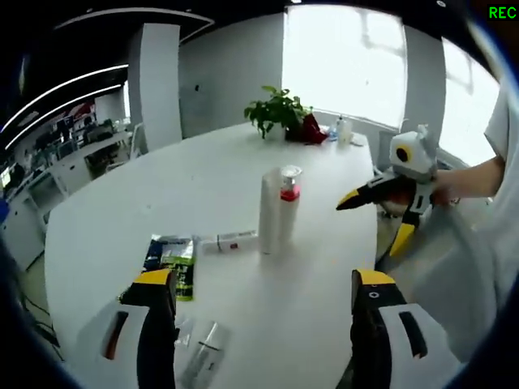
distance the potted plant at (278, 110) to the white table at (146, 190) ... 0.78 meters
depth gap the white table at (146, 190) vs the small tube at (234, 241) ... 0.19 meters
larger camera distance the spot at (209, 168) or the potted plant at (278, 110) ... The potted plant at (278, 110)
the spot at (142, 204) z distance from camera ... 0.45 meters
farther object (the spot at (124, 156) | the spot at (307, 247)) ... The spot at (124, 156)
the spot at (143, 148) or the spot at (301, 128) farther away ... The spot at (143, 148)
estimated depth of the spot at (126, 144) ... 2.29 meters
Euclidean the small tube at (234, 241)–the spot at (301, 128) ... 0.93 meters
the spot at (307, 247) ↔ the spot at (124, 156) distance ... 3.12 meters
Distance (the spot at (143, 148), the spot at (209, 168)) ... 2.40 meters
